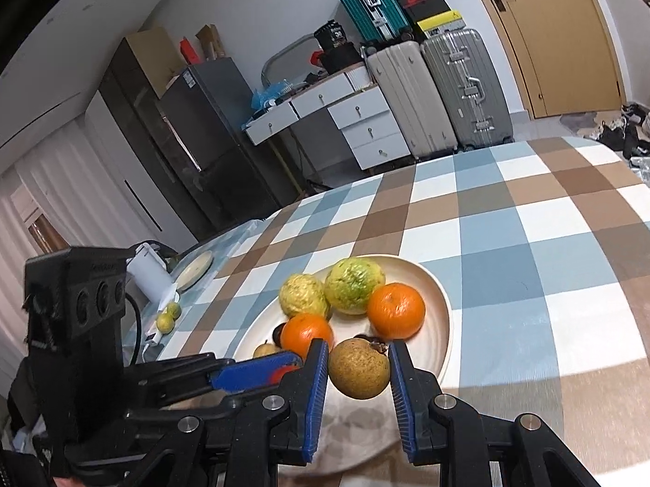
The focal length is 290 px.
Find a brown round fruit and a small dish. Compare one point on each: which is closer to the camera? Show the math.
Brown round fruit: at (359, 369), depth ~ 11.1 cm
Small dish: at (196, 267), depth ~ 92.3 cm
Compare the depths: 11.1 < 92.3
Closer to the camera: brown round fruit
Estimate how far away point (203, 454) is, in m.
0.060
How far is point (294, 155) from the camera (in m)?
2.083
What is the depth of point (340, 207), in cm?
47.0
